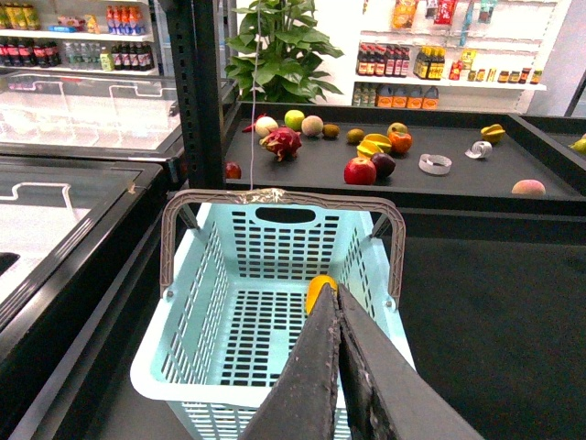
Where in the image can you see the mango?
(319, 288)

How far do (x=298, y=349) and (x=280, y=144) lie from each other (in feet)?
3.965

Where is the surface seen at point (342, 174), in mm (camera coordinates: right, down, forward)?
(167, -166, 1214)

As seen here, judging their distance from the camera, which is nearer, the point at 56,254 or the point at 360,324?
the point at 360,324

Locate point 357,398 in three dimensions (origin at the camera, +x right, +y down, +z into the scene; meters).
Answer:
(0.013, 0.035, 0.074)

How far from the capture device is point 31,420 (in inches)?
17.19

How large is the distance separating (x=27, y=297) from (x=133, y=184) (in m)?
0.345

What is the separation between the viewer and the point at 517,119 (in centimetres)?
157.9

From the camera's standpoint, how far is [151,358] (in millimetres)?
381

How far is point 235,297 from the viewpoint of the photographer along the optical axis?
72.3cm

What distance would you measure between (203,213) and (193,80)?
320 mm

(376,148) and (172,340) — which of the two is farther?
(376,148)

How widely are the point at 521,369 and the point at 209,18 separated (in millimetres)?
859

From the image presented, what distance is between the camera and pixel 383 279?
48.3 centimetres

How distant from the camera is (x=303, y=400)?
0.202 feet

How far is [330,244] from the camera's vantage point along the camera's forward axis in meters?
0.724

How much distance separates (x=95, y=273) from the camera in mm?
588

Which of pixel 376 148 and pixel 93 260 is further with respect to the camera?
pixel 376 148
